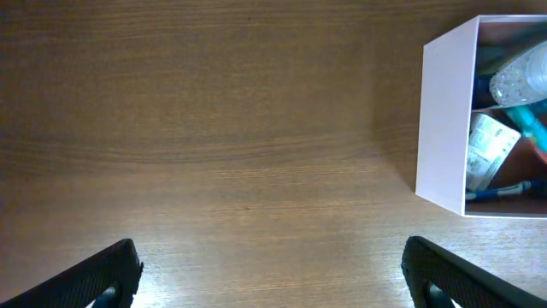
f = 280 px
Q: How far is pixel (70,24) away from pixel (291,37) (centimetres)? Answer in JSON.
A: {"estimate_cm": 28.4}
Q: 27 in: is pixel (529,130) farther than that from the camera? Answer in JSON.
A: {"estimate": false}
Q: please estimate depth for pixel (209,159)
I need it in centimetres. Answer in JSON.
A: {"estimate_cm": 36.3}
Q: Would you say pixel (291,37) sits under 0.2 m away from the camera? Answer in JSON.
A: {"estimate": false}
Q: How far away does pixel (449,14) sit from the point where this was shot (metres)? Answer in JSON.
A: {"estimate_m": 0.341}
